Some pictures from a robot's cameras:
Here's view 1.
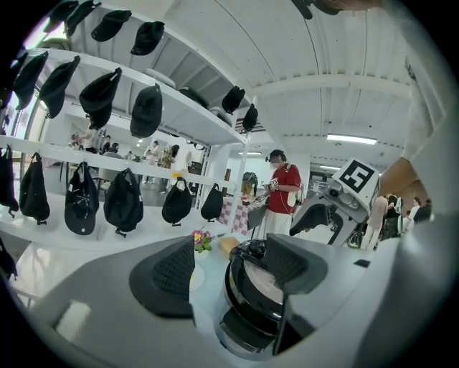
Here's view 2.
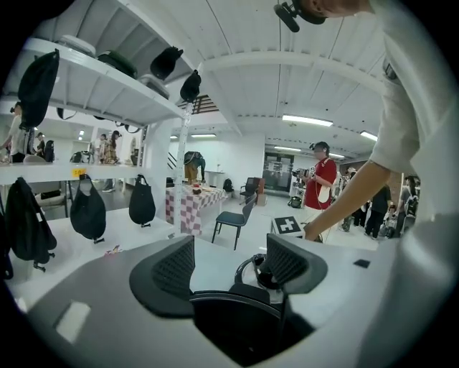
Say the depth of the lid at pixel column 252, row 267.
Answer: 0.33 metres
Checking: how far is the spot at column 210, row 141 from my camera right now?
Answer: 4.52 metres
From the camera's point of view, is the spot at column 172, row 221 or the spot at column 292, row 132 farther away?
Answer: the spot at column 292, row 132
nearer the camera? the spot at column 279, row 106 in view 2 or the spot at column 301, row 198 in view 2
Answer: the spot at column 279, row 106 in view 2
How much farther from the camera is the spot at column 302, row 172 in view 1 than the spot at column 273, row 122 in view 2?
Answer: 0.84 metres
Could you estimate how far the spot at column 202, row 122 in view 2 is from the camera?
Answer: 3.56 metres
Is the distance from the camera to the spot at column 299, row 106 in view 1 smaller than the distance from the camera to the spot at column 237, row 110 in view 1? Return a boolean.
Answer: false
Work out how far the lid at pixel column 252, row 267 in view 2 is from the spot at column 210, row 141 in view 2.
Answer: 4.80 metres
